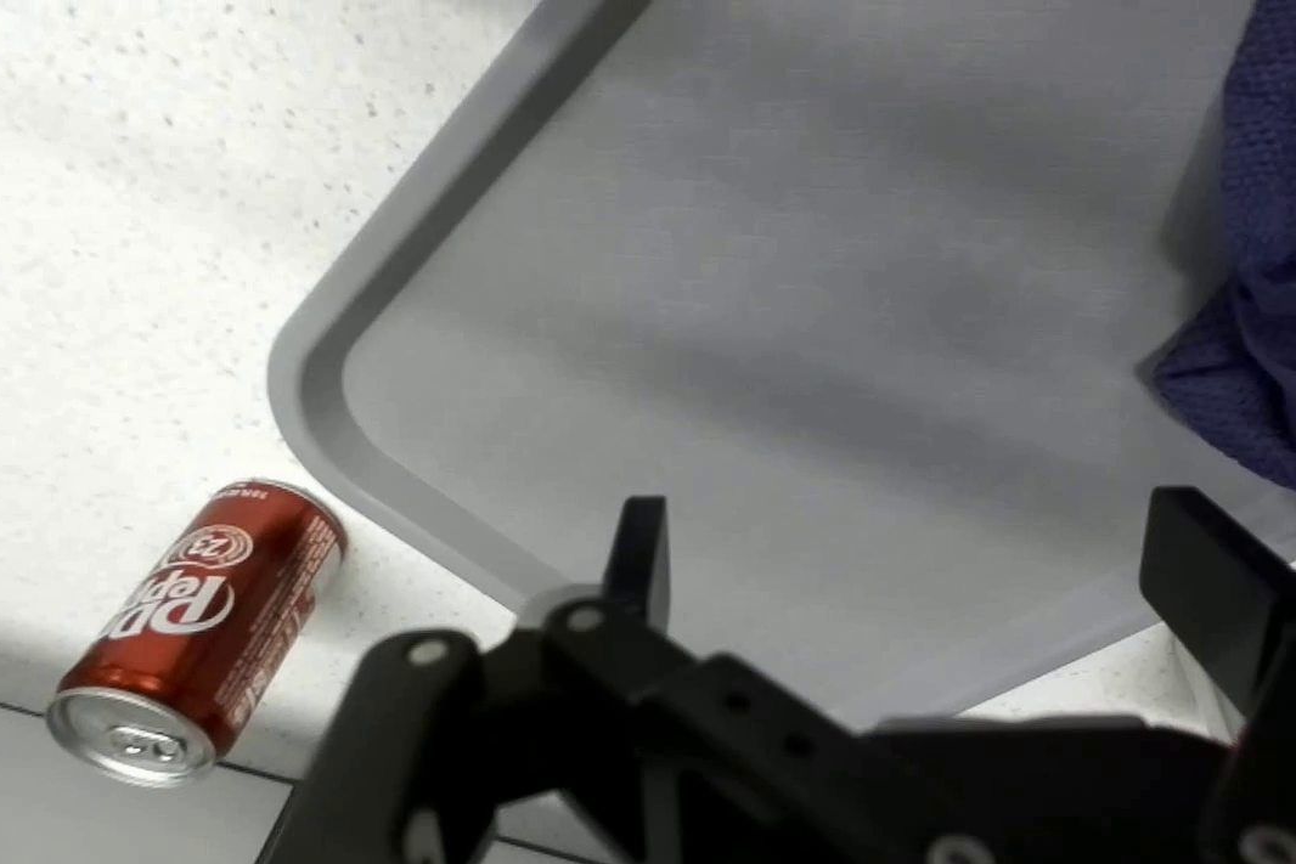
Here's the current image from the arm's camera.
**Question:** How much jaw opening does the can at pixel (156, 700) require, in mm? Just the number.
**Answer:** 57

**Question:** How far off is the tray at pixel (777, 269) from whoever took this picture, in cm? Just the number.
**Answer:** 28.2

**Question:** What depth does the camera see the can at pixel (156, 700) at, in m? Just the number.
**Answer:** 0.285

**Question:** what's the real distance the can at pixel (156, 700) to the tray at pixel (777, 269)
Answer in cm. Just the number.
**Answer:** 24.3

